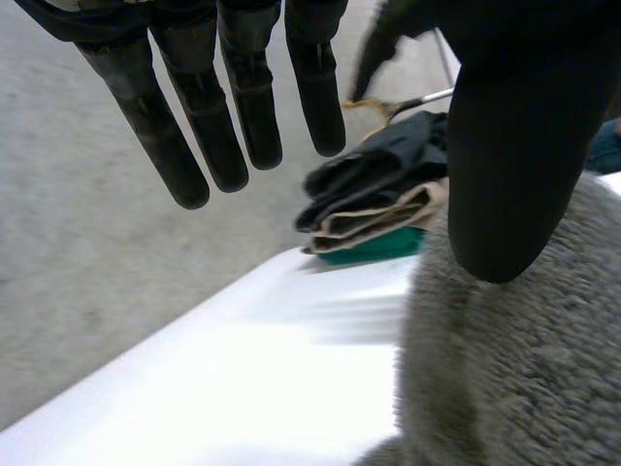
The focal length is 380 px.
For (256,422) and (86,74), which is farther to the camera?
(86,74)

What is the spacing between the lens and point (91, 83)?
0.625 m

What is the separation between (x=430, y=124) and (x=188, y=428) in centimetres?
46.4

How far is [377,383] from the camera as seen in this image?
269 mm

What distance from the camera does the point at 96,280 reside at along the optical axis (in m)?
0.574

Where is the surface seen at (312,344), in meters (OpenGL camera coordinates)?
(0.001, -0.103, -0.365)

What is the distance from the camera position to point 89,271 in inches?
22.41

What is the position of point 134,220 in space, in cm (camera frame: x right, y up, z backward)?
(-29.9, 2.6, -64.0)

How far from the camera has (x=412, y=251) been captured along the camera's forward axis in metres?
0.504

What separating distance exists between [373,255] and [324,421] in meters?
0.322

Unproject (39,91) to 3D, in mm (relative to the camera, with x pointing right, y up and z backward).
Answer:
(-404, 215, -560)

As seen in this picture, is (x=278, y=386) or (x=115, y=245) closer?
(x=278, y=386)

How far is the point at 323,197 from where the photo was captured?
0.565 m

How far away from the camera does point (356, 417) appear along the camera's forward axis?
24.3 cm

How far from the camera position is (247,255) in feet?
2.715

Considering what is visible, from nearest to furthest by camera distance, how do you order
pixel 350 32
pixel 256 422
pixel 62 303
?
1. pixel 256 422
2. pixel 62 303
3. pixel 350 32

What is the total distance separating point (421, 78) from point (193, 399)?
2.041 meters

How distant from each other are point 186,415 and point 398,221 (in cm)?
32.6

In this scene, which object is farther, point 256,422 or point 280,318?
point 280,318

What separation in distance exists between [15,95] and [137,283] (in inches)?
12.63

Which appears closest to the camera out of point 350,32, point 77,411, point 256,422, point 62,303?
point 256,422

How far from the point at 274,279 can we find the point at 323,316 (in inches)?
10.32

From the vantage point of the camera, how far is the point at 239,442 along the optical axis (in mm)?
262
